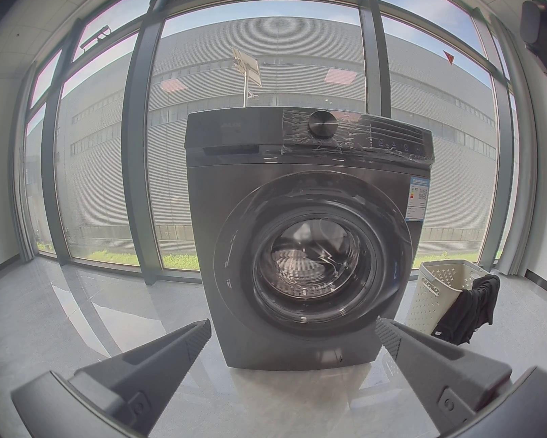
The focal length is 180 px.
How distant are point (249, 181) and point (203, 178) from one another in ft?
0.338

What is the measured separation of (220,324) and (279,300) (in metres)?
0.198

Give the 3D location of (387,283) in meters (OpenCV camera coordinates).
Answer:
(0.282, 0.158, 0.364)

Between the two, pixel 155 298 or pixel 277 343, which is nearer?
pixel 277 343

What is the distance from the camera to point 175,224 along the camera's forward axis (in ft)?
3.633

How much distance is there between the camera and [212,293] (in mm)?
437

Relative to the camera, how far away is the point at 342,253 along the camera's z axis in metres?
0.406

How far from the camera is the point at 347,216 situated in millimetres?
345

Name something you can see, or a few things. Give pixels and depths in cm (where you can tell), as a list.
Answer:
- black garment (469, 308)
- cream laundry basket (438, 284): 47.0 cm

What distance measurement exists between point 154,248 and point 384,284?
1355 millimetres

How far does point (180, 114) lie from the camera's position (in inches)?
36.91

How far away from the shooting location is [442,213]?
965 millimetres

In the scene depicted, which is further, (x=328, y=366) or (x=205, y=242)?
(x=328, y=366)

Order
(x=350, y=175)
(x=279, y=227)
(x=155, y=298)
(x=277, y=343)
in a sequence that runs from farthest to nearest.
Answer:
(x=155, y=298)
(x=277, y=343)
(x=279, y=227)
(x=350, y=175)

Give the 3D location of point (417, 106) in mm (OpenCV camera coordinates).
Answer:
(888, -745, 795)

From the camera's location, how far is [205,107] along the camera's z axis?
92.0 centimetres

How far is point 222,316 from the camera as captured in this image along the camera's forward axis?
1.486ft

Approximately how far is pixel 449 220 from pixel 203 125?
5.365 ft
